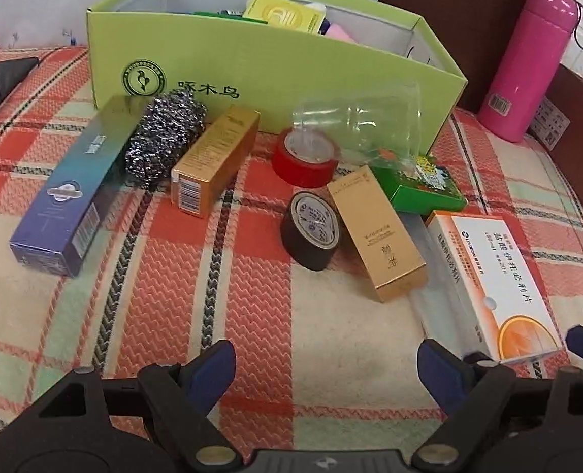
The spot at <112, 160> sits 8.0in from the camera.
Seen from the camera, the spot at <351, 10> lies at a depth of 13.1in.
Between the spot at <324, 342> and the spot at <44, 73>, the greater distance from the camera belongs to the spot at <44, 73>.
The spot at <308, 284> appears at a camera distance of 8.1in.
